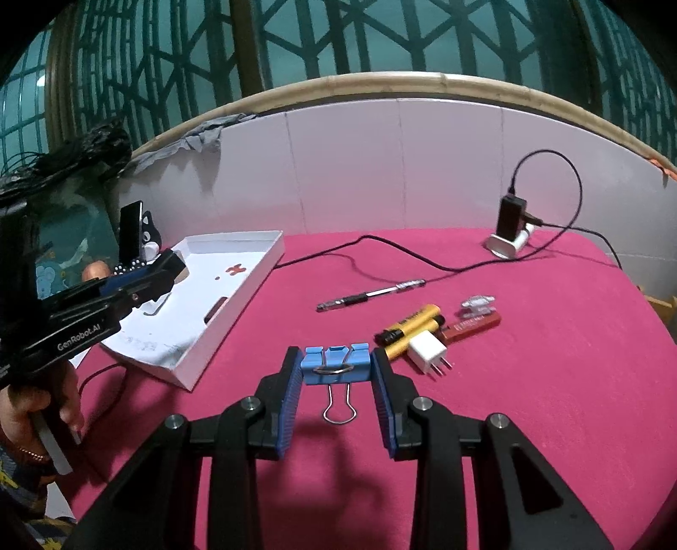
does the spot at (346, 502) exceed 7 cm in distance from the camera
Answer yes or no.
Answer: Yes
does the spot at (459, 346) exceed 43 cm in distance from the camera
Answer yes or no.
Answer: No
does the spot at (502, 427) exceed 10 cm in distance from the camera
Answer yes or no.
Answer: No
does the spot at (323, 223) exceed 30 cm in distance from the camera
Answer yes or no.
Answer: Yes
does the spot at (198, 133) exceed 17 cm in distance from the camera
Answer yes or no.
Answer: Yes
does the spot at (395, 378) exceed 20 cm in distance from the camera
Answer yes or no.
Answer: No
